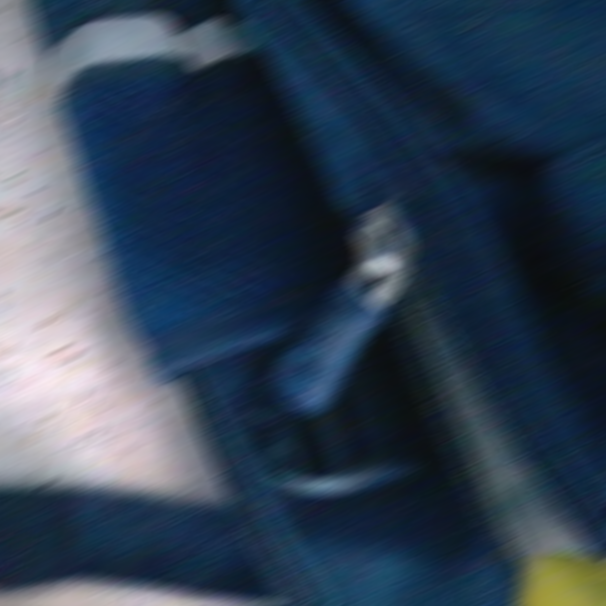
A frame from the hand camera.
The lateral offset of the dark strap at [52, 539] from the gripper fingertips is 1.8 inches left.
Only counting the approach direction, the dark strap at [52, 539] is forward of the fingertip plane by 2.3 inches.
